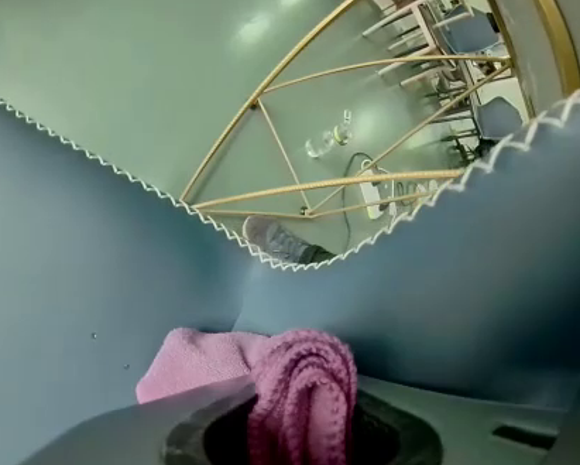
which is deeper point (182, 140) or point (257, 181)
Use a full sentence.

Between point (182, 140) and point (257, 181), the one lying at greater depth is point (257, 181).

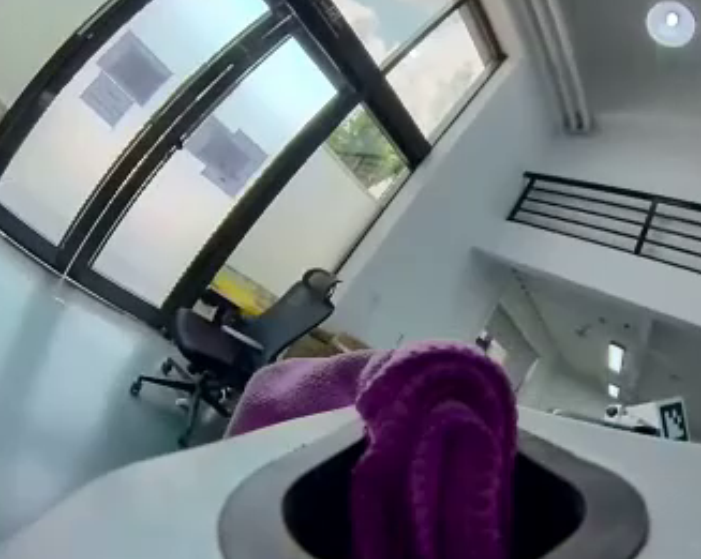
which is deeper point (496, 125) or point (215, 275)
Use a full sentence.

Between point (496, 125) and point (215, 275), the one lying at greater depth is point (496, 125).

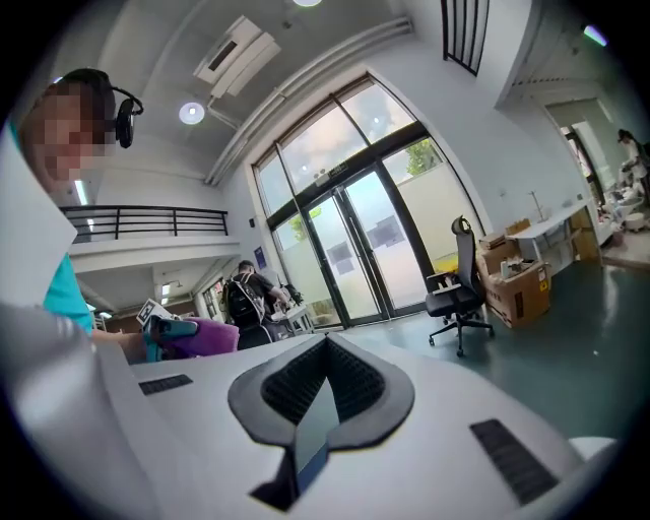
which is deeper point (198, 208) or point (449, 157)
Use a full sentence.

Between point (198, 208) and point (449, 157), the one lying at greater depth is point (198, 208).

